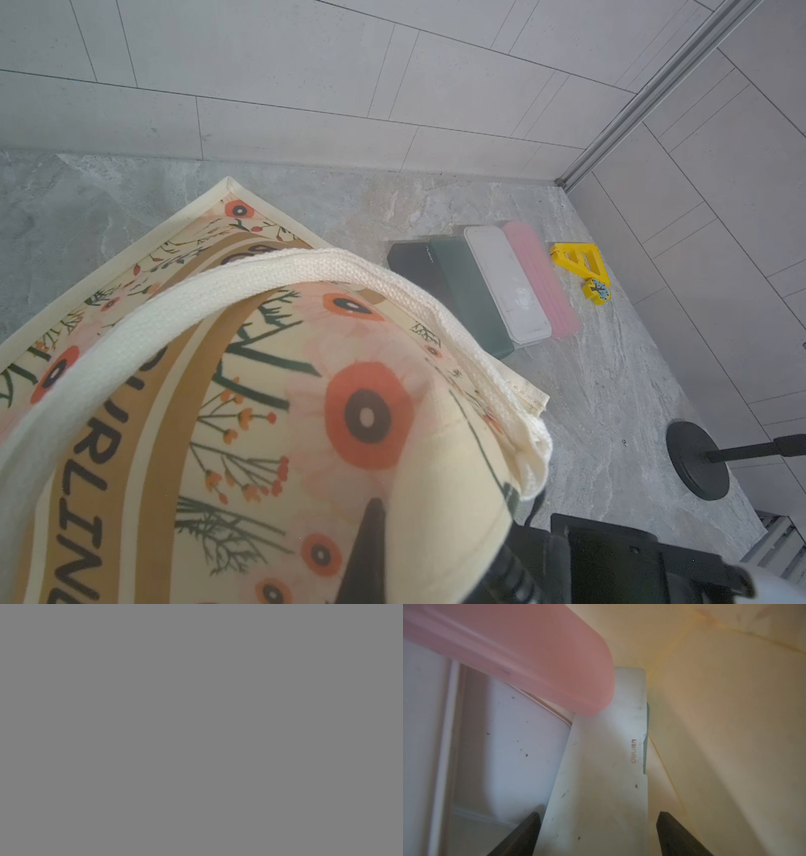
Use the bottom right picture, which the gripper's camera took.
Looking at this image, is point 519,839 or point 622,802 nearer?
point 519,839

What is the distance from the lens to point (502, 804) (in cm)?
9.2

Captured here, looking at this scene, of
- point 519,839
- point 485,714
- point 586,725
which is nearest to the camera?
point 519,839

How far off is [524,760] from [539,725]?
27mm

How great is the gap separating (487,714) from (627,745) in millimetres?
94

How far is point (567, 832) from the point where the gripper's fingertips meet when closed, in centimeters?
2.2

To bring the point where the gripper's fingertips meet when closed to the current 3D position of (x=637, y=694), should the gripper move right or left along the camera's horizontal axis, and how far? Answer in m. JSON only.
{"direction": "right", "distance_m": 0.033}

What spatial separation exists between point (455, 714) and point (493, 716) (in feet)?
0.064

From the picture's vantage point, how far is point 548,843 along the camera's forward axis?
0.080 m

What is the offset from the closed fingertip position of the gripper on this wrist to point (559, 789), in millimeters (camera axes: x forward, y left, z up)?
(1, 27, 17)

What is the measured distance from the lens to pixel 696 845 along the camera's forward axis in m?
0.064

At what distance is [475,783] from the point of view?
3.37 inches

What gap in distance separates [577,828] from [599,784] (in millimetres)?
27

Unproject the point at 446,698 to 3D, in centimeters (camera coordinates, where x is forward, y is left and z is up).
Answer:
(7.1, 7.7, 1.8)

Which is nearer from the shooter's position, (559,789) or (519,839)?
(519,839)

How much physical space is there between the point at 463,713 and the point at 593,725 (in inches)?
3.31

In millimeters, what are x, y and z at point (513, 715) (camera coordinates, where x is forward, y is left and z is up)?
(102, 61, 14)

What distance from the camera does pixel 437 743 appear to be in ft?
0.217

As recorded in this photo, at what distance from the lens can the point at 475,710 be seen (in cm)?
8.7

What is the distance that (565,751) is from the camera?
113 millimetres

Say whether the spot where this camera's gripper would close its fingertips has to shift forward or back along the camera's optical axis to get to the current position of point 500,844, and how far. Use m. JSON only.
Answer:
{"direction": "back", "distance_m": 0.029}

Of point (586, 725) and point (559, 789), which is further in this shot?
point (586, 725)

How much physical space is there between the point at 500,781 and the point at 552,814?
0.132ft

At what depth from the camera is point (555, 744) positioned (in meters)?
0.113

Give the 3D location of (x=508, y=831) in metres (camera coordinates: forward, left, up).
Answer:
(0.094, 0.060, -0.059)

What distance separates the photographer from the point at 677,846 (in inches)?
2.81

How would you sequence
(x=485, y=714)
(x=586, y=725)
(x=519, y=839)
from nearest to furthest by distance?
(x=519, y=839) → (x=485, y=714) → (x=586, y=725)
